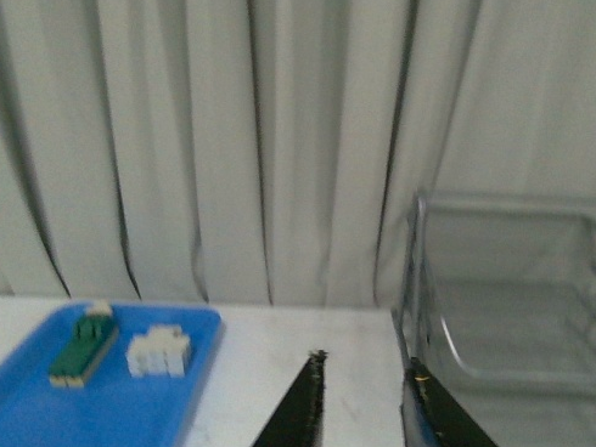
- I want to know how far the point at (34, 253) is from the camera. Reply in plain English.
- Close to 74.6 cm.
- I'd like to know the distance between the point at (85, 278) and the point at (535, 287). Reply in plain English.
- ~71.5 cm
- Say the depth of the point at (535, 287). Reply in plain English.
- That's 74.8 cm.
